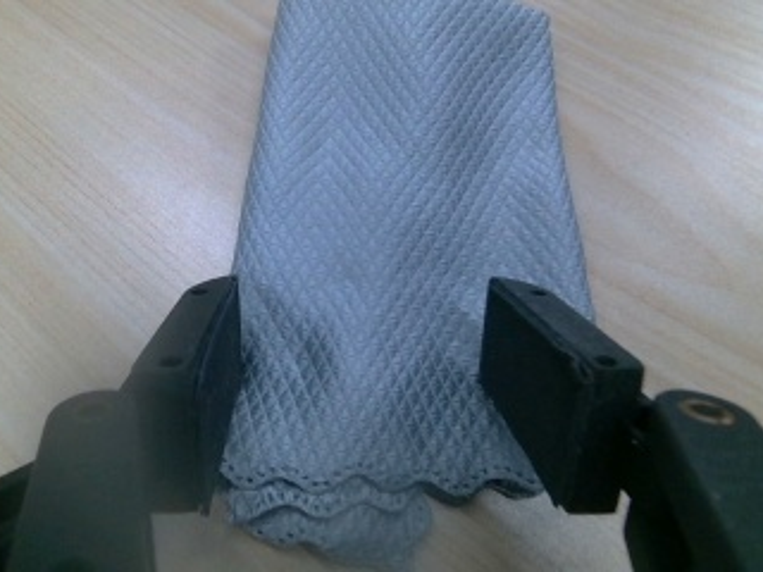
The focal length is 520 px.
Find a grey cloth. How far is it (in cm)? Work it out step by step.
Position in the image: (406, 203)
Endpoints: (234, 270), (586, 291)
Size in the image = √((586 − 234)² + (291 − 270)²) = 353 px
Actual size ≈ 7.1 cm
Depth = focal length × actual size ÷ size in the image = 520 × 7.1 ÷ 353 = 10.5 cm
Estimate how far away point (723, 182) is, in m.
0.13
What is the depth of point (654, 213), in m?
0.13
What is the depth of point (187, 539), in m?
0.09
